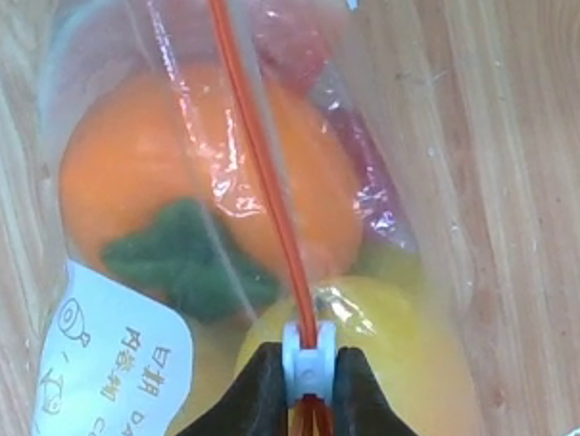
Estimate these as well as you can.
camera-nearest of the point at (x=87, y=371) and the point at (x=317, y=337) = point at (x=317, y=337)
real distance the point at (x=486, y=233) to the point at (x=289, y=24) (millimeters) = 208
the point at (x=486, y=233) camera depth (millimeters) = 373
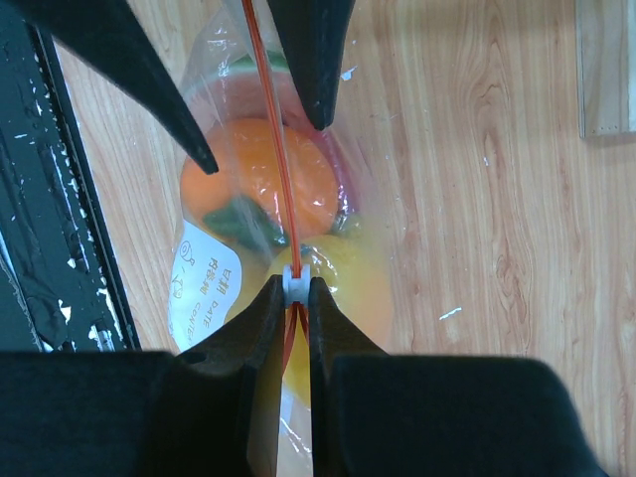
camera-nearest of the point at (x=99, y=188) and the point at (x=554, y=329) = point at (x=99, y=188)
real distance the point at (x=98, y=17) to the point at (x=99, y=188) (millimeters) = 270
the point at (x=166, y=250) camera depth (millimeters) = 328
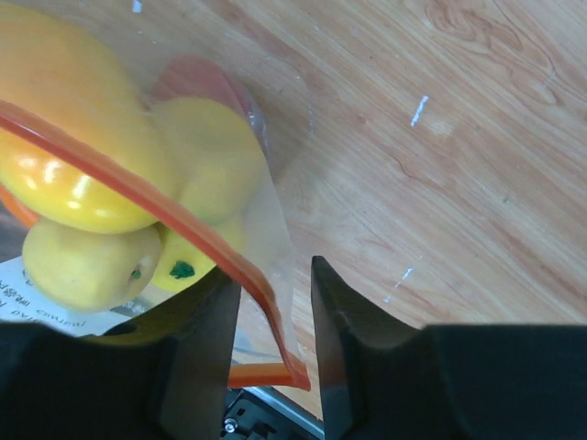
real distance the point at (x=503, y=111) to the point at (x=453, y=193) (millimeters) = 76
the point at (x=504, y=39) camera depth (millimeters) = 277
